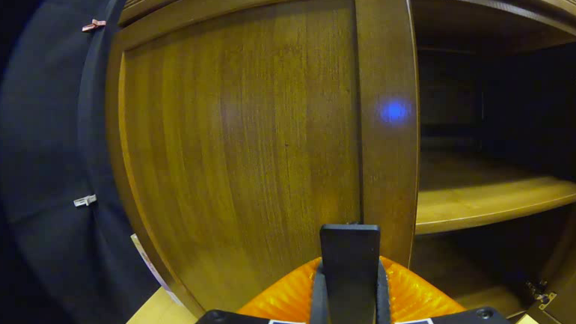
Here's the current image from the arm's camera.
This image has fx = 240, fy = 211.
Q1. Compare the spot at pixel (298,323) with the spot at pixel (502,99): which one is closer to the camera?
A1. Between the spot at pixel (298,323) and the spot at pixel (502,99), the lens is nearest to the spot at pixel (298,323).

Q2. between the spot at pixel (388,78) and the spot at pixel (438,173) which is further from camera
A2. For the spot at pixel (388,78) versus the spot at pixel (438,173), the deeper object is the spot at pixel (438,173).

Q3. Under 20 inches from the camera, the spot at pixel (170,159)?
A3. yep

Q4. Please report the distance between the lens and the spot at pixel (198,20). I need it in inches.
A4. Relative to the camera, the spot at pixel (198,20) sits at a depth of 6.0 inches.

